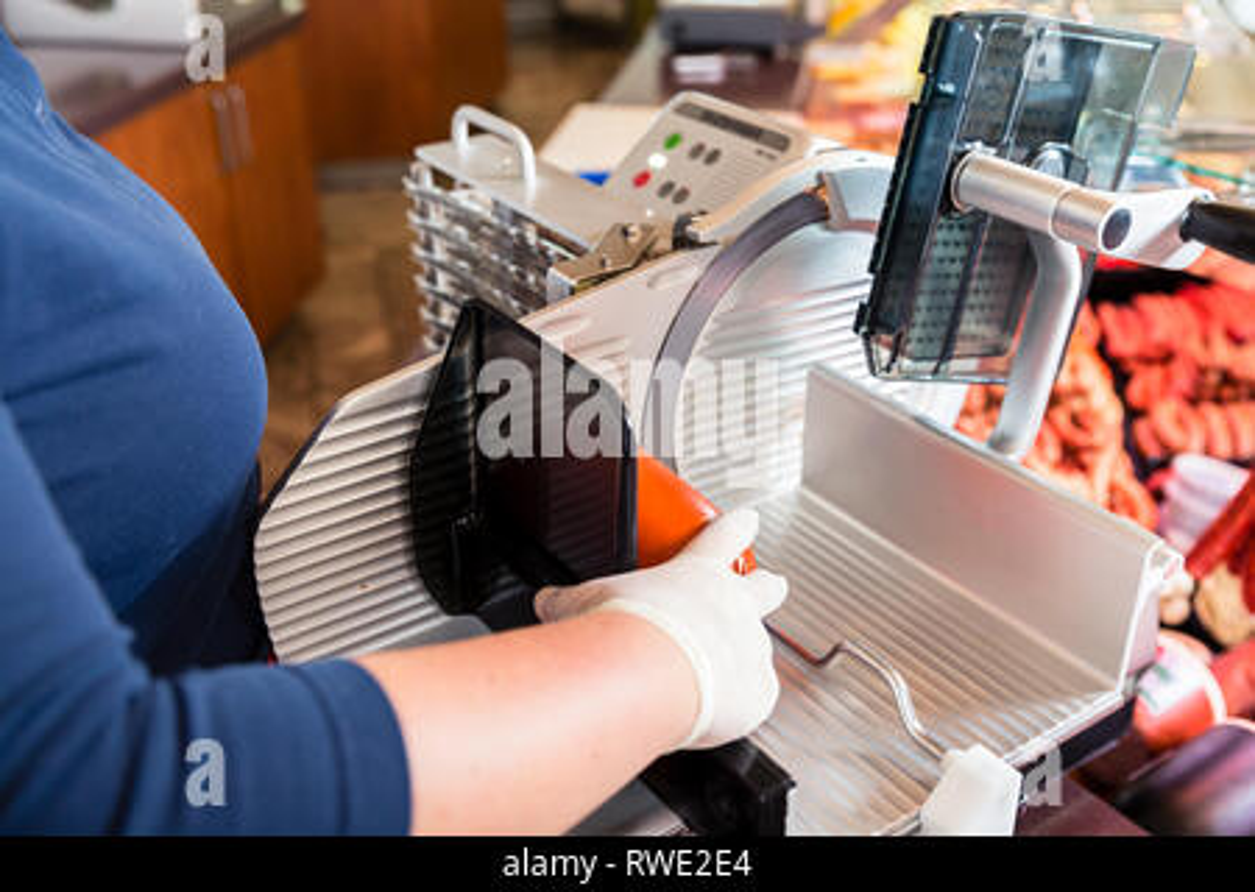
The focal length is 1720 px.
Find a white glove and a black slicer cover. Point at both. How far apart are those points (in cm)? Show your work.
White glove: at (701, 623), depth ≈ 81.3 cm
Black slicer cover: at (1019, 124), depth ≈ 100.8 cm
Difference in the image plane ≈ 33.5 cm
Depth difference = 100.8 − 81.3 = 19.5 cm
Total distance = √(difference in the image plane² + depth difference²) = √(33.5² + 19.5²) = 38.8 cm
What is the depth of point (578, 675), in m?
0.758
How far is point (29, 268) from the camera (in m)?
0.757
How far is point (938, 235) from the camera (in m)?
1.020
